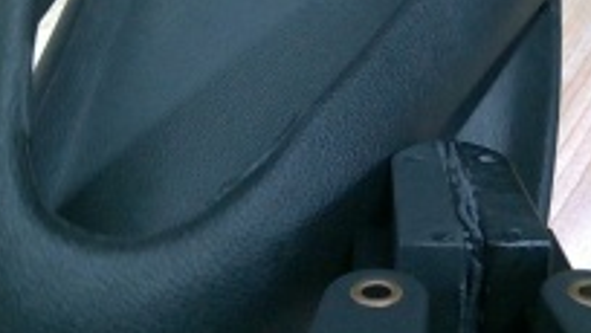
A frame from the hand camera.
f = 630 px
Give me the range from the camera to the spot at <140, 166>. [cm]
13.2
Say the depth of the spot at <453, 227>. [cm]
8.2
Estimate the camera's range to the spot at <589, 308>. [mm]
67
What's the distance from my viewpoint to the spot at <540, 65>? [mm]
167
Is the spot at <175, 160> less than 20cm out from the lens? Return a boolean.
True
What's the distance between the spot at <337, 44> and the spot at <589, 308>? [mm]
100
